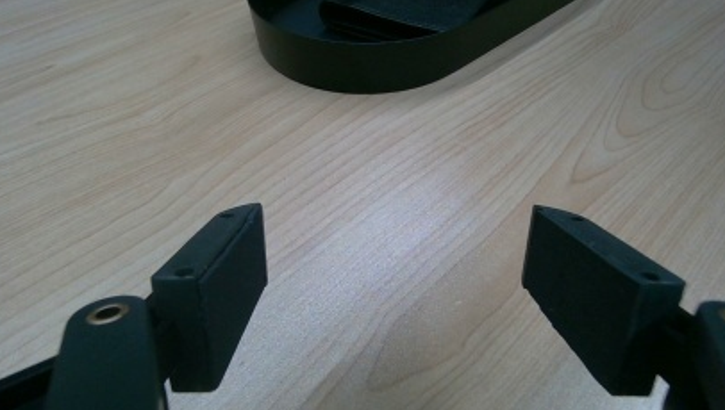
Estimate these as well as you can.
- Is the distance from the camera to point column 215, row 168 smaller than the distance from the camera to point column 258, row 344? Answer yes or no.
= No
- Which one's nearer, point column 375, row 357 or point column 702, row 319?
= point column 702, row 319
- What margin of depth does point column 666, row 189 have over point column 540, row 346 (mm)? Digits only.
= 41
- Could you tell me how far apart point column 666, row 189 and point column 258, row 344 really are (mm)? Digits only.
= 186
- How far does point column 583, row 88 lie from the point of view of this shot (mm)? Digits only.
= 221
- how far away is point column 540, row 346 from point column 702, row 319
I need it in mm. Digits only.
= 79
- Determine the distance from point column 583, row 88 to point column 375, row 357. I need it in mm. Digits only.
= 192
